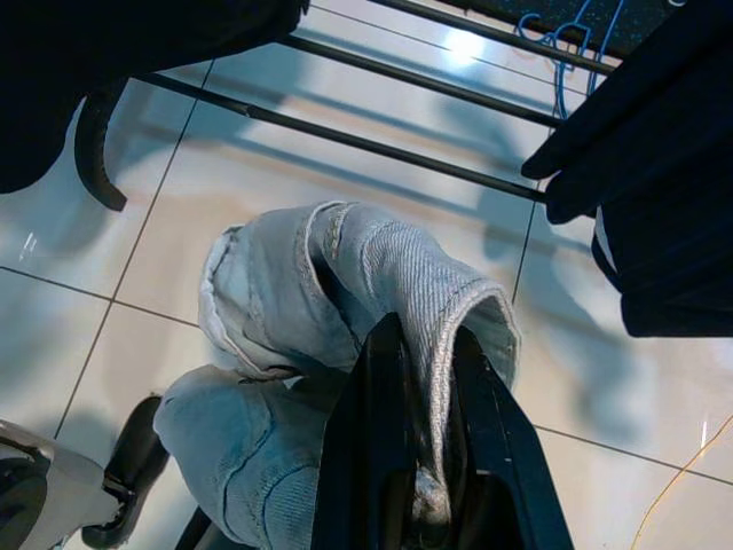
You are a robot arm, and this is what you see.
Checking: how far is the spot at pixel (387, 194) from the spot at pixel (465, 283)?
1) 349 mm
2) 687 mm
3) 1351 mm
2) 687 mm
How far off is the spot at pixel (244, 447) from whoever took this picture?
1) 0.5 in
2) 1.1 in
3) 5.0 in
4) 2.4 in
3) 5.0 in
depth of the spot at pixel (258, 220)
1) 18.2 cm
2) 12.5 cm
1) 18.2 cm
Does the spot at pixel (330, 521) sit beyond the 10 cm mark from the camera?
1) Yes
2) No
2) No
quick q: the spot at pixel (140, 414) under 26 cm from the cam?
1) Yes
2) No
2) No
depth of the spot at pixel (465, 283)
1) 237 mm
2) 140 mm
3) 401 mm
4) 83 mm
4) 83 mm
